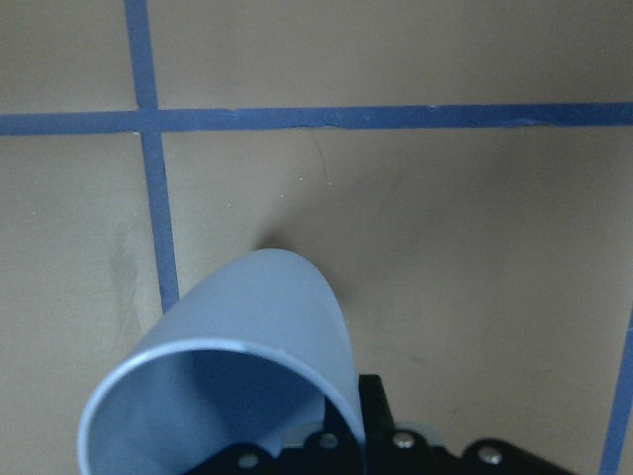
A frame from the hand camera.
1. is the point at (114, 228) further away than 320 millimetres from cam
No
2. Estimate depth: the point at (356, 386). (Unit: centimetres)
14.0 centimetres
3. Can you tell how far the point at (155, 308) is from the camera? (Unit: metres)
0.242 metres
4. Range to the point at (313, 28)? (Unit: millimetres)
196 millimetres
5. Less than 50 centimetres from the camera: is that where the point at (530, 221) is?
Yes
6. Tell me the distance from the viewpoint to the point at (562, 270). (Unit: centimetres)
22.1 centimetres
